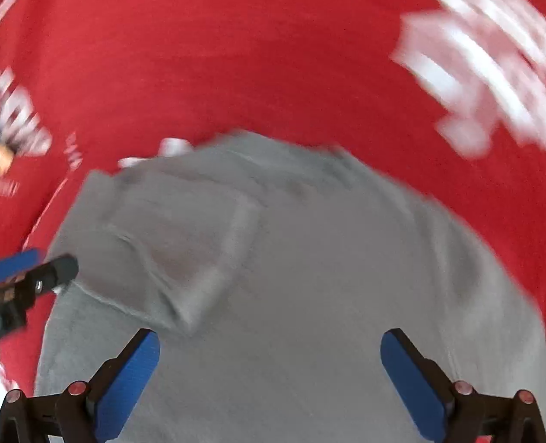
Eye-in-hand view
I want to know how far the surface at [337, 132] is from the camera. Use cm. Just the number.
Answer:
26.1
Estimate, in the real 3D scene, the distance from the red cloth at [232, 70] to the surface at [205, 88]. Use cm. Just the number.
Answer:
4.4
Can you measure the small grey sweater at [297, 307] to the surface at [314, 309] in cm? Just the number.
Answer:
1.4
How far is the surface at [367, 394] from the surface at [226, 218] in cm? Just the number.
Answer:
19.5
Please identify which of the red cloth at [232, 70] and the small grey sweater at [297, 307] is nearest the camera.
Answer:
small grey sweater
